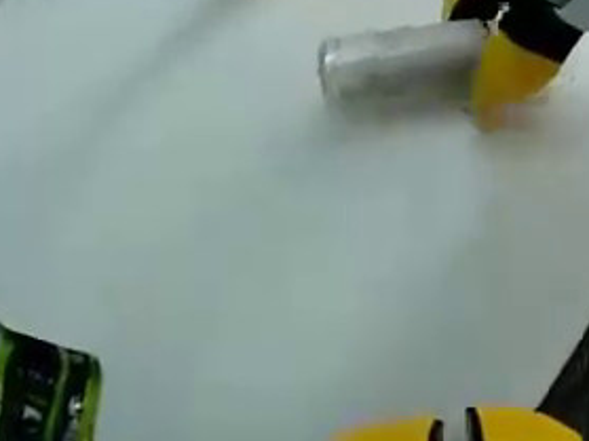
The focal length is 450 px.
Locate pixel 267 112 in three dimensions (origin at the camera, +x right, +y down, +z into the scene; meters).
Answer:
(-0.017, -0.057, 0.239)

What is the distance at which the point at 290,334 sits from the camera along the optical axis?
6.62 inches

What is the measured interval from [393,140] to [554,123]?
0.256 ft

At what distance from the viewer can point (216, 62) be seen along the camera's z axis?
0.283 metres

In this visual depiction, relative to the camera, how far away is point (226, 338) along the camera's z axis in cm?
17.6

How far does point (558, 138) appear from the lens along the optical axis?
6.87 inches

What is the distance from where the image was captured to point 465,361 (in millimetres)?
141

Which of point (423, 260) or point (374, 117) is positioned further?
point (374, 117)

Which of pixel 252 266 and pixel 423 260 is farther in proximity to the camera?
pixel 252 266

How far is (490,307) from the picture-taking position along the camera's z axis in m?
0.148

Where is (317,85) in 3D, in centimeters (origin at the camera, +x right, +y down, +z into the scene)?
(1.0, -7.4, 23.9)

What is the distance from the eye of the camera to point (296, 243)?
0.618 ft

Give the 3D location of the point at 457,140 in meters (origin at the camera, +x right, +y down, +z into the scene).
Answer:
(0.073, -0.037, 0.191)

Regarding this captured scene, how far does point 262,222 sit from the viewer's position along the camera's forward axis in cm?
20.0

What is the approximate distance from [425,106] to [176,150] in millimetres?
138

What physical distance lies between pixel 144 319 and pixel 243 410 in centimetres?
6.5

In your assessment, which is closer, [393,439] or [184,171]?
[393,439]

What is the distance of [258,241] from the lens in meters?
0.195

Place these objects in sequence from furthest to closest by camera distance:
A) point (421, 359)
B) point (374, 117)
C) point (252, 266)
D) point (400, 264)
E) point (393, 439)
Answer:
point (374, 117)
point (252, 266)
point (400, 264)
point (421, 359)
point (393, 439)

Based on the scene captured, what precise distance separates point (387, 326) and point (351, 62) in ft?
0.391

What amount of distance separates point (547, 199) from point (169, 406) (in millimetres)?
179

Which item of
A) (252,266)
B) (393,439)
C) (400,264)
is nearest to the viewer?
(393,439)

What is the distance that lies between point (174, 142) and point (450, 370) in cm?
19.0
